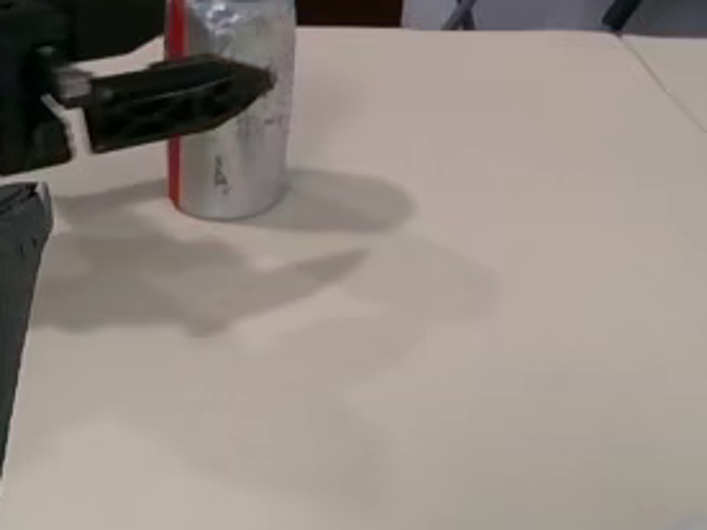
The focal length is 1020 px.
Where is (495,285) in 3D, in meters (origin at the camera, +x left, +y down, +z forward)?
(-0.056, 0.007, 0.410)

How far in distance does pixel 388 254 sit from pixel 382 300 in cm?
3.3

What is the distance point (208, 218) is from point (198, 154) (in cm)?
3.2

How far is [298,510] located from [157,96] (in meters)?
0.148

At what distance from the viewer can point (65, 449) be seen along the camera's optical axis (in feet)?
1.036

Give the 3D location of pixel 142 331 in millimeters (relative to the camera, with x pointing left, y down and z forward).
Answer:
(76, 23, 367)

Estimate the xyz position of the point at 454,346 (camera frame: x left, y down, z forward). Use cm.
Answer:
(-3.6, 2.8, 37.6)

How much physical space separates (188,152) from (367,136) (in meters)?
0.119

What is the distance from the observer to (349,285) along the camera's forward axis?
40.2cm

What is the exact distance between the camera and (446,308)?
0.396 meters

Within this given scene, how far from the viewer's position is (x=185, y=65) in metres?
0.363

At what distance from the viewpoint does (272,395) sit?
34.7 centimetres

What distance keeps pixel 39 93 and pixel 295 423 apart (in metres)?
0.142

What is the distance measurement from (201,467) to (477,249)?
6.50 inches

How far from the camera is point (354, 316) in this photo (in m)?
0.386

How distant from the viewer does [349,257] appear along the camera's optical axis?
0.420 meters

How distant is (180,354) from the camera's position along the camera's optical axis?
0.359m

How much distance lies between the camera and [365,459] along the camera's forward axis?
0.325 meters
